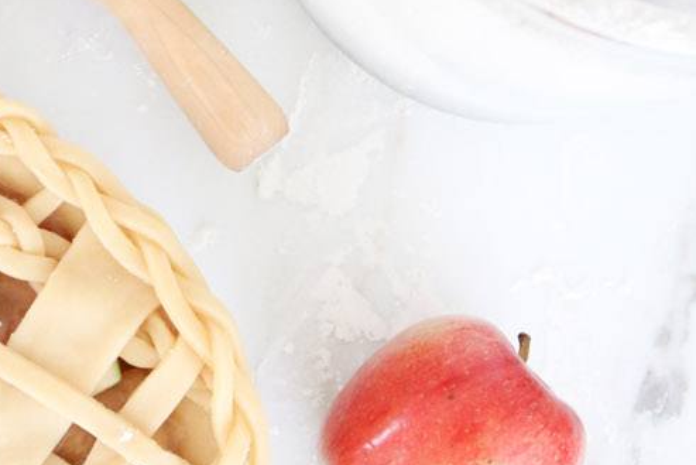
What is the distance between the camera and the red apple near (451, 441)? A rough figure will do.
30 inches
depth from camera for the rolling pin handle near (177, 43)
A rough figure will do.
30 inches
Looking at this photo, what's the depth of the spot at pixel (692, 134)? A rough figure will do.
33 inches
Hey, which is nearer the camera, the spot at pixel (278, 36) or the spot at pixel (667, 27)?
the spot at pixel (667, 27)
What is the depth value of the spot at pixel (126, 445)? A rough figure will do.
29 inches
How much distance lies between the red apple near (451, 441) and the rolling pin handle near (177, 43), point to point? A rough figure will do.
6 inches
